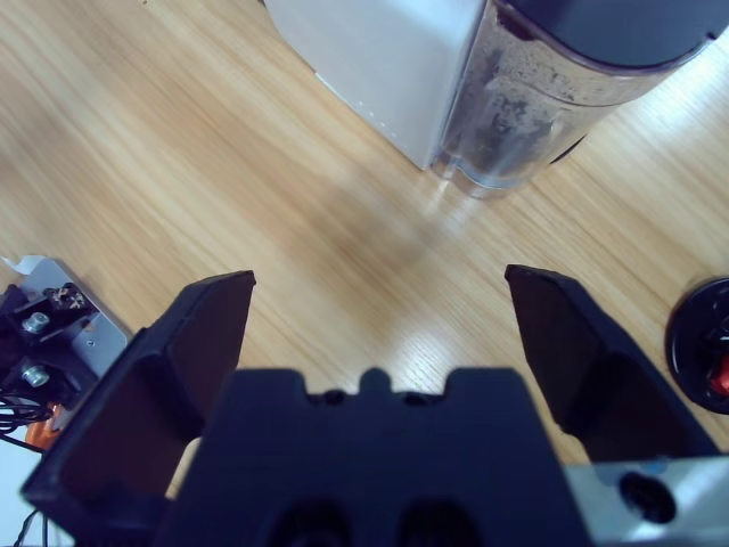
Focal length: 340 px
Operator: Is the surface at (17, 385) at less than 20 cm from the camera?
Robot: No.
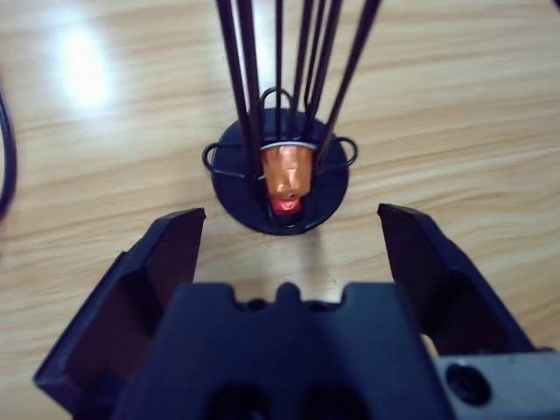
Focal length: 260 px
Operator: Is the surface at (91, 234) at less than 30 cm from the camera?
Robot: Yes.
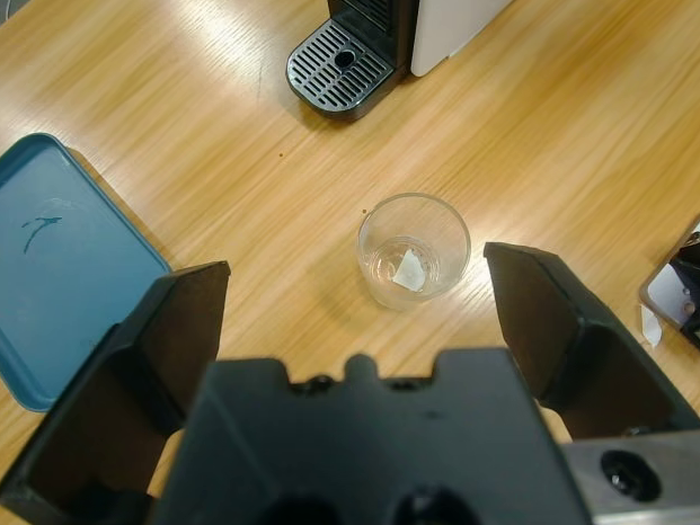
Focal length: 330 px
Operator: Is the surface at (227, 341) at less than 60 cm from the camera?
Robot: Yes.
